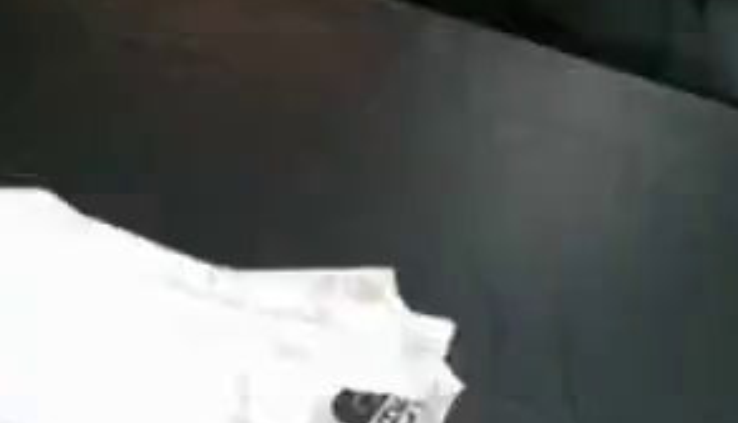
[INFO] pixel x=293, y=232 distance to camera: 36.5 cm
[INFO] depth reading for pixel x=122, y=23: 47.4 cm
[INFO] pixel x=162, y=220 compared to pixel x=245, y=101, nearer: pixel x=162, y=220
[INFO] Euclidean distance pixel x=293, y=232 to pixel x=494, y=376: 10.6 cm
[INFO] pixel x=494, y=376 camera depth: 32.4 cm
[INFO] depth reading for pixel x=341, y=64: 49.2 cm
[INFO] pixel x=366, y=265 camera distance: 35.9 cm
